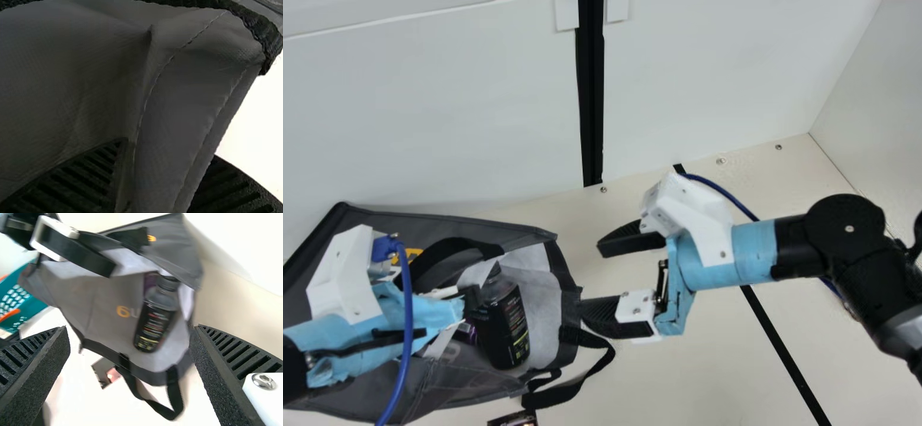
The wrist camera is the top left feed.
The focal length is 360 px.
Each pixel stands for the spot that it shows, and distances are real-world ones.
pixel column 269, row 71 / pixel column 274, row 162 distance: 12.5 cm
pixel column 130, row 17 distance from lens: 32.0 cm
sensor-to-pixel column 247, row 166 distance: 42.1 cm
